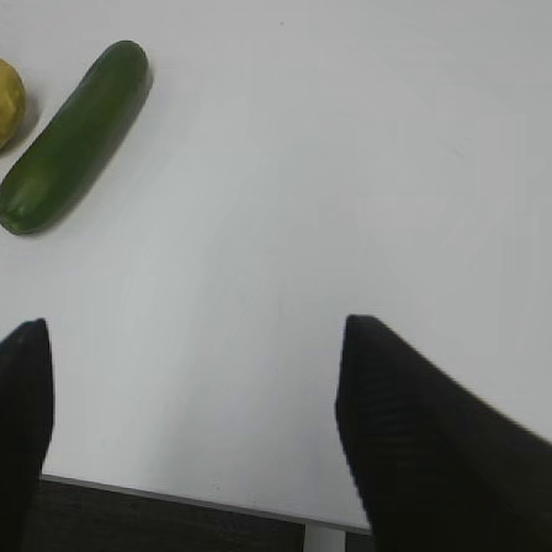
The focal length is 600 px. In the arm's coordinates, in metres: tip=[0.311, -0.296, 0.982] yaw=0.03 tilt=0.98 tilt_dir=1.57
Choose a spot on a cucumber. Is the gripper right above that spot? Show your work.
Cucumber: pixel (73, 133)
Spot straight below the gripper: (175, 514)
Error right in the picture ≈ -0.068 m
Error up in the picture ≈ 0.225 m
Picture right, in the arm's axes = (cos(yaw), sin(yaw)) = (cos(0.03), sin(0.03)) = (1.000, 0.030)
Picture up, in the arm's axes = (-sin(yaw), cos(yaw)) = (-0.030, 1.000)
Move = error right × picture right + error up × picture up = -0.068 × (1.000, 0.030) + 0.225 × (-0.030, 1.000) = (-0.075, 0.223) m
New position = tip + move = (0.311, -0.296) + (-0.075, 0.223) = (0.236, -0.073) m
Length of the move = √((-0.075)² + 0.223²) = 0.235 m
Lined up (within 0.02 m)? 0.235 ≥ 0.02, so no
